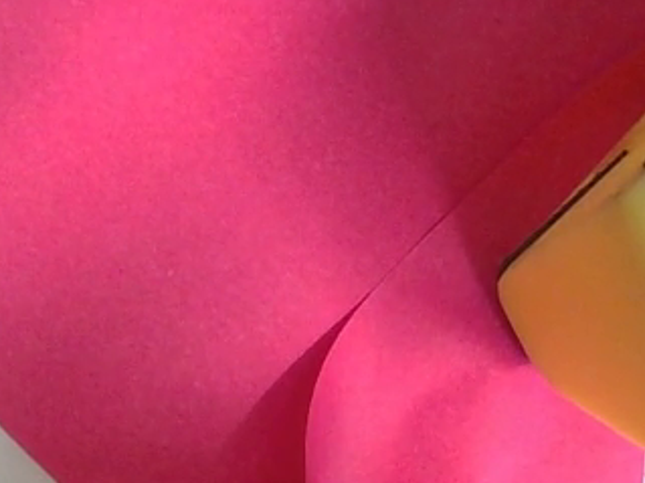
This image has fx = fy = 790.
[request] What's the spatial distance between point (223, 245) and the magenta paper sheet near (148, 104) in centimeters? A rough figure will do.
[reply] 2
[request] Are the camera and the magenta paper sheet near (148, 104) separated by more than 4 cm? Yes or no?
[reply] yes
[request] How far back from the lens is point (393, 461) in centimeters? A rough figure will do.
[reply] 9
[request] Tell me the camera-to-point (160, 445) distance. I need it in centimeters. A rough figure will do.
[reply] 9
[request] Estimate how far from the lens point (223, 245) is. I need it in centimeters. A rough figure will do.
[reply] 9
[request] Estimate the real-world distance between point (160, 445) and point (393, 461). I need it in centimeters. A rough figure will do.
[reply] 3
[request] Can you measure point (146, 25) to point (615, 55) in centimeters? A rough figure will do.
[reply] 6
